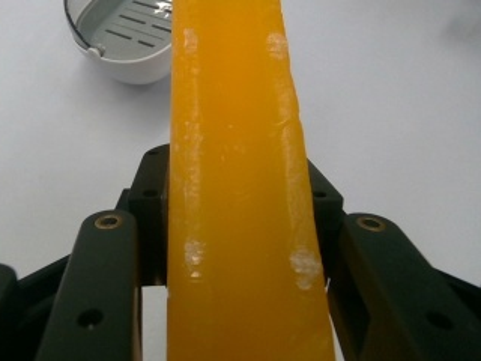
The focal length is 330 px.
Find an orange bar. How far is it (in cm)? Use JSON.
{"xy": [247, 304], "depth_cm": 6.8}
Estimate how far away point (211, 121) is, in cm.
8.4
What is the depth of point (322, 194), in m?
0.086
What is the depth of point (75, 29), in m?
0.206
